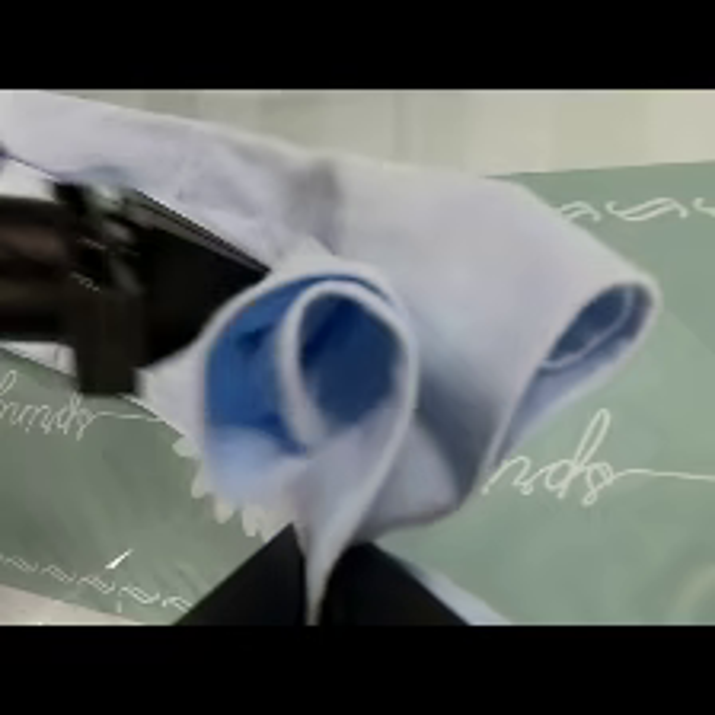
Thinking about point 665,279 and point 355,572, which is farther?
point 665,279

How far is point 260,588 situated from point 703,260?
275 millimetres

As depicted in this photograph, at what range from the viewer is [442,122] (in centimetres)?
36.9

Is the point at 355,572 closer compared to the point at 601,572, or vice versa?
the point at 355,572

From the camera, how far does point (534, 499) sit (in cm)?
36.5

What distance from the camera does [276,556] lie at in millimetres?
165

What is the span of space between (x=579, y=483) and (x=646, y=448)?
1.37 inches

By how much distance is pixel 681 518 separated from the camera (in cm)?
33.9

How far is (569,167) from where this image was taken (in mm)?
346

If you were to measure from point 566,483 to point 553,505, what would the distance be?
1.3 cm

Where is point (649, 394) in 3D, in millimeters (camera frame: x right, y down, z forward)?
(157, -1, 340)

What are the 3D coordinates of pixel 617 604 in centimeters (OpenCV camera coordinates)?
(14.8, 10.0, 35.3)

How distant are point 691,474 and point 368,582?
24.6cm

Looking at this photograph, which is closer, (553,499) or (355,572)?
(355,572)

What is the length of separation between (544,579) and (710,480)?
0.090 meters

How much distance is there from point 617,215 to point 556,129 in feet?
0.164

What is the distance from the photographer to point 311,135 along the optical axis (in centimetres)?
40.1

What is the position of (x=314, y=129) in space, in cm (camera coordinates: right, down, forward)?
(0.2, -14.6, 40.0)

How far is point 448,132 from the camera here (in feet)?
1.208

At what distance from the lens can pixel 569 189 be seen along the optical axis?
1.139 feet

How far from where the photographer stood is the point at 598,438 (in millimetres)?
352
